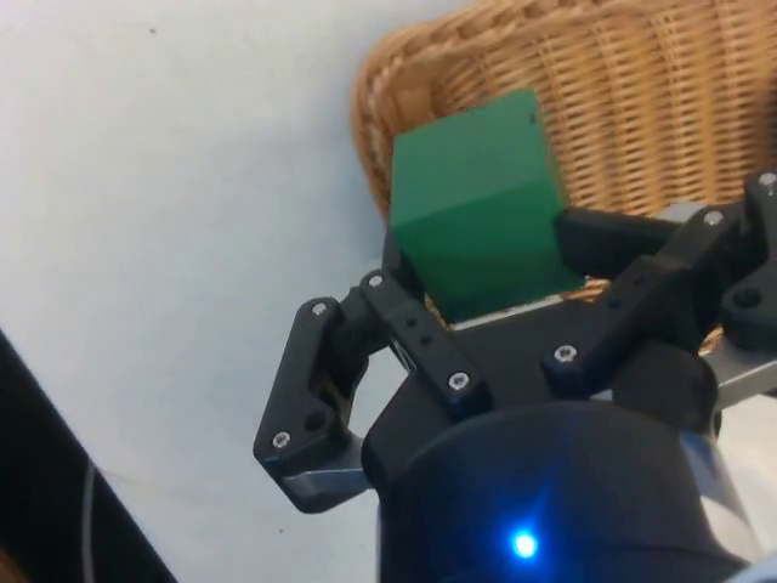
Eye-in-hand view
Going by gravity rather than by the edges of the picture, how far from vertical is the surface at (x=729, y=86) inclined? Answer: 89°
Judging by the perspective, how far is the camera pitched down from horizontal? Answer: 51°
